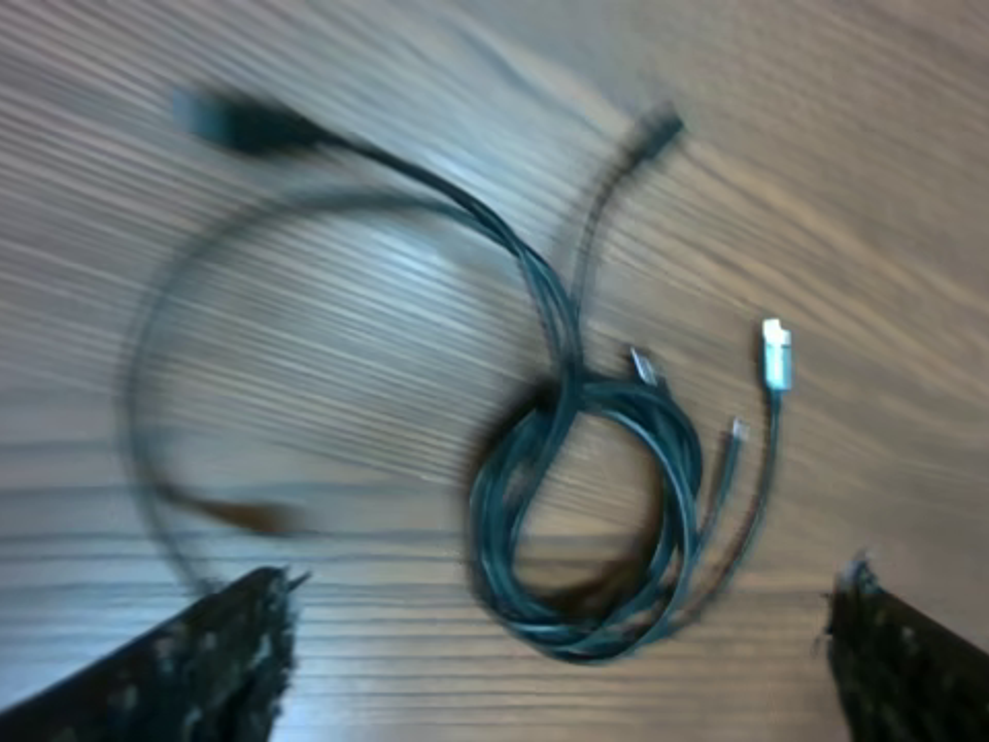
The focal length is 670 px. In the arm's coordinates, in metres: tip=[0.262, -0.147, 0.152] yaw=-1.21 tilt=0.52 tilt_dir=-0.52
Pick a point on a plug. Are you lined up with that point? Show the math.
Plug: at (254, 126)
Spot straight below the gripper: (386, 409)
Error right in the image ≈ -0.039 m
Error up in the image ≈ 0.095 m
Image right, in the arm's axes = (cos(yaw), sin(yaw)) = (cos(-1.21), sin(-1.21)) = (0.353, -0.936)
Image up, in the arm's axes = (-sin(yaw), cos(yaw)) = (0.936, 0.353)
Move = error right × image right + error up × image up = -0.039 × (0.353, -0.936) + 0.095 × (0.936, 0.353) = (0.075, 0.070) m
Goal = tip + move = (0.262, -0.147) + (0.075, 0.070) = (0.337, -0.077) m
Distance to move = √(0.075² + 0.070²) = 0.103 m
Lined up (within 0.02 m)? 0.103 ≥ 0.02, so no
